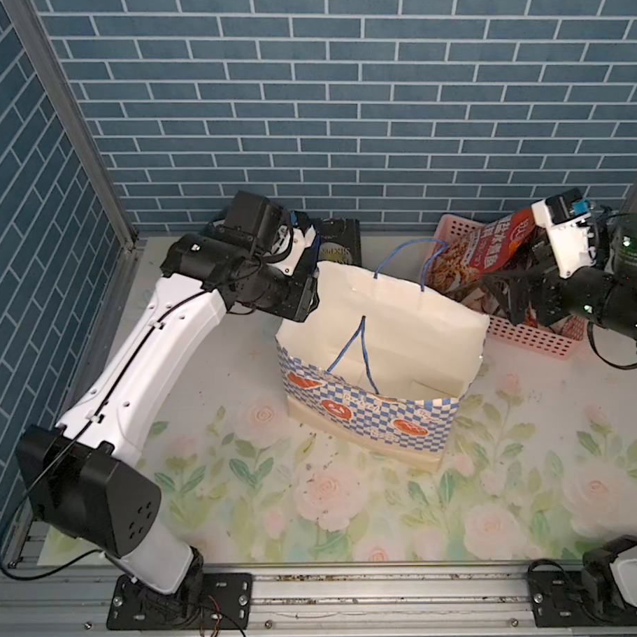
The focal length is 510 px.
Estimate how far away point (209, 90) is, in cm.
99.0
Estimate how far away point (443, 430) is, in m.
0.736
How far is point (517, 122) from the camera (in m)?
1.047
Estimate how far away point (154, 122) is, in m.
1.045
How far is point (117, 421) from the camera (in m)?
0.438
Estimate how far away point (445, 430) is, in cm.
73.7
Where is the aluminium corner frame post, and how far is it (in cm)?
(51, 56), 92.0 cm
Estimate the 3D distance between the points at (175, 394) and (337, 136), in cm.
60.5
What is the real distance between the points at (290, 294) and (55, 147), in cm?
62.7
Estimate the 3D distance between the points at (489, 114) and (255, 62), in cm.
46.6
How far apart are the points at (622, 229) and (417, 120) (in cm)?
63.3
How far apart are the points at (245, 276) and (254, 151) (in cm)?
61.2
